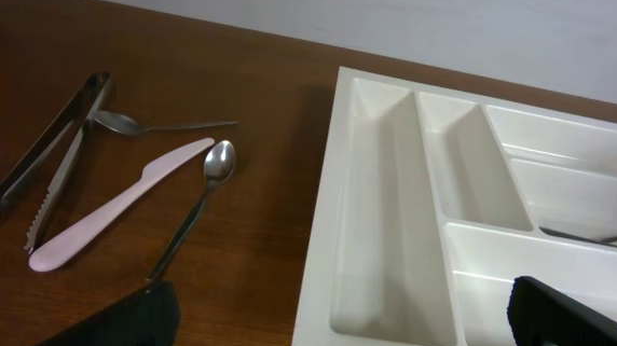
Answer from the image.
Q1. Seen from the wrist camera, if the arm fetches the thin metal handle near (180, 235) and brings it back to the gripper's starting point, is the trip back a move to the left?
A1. no

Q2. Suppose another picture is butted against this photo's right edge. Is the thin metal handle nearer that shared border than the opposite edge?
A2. no

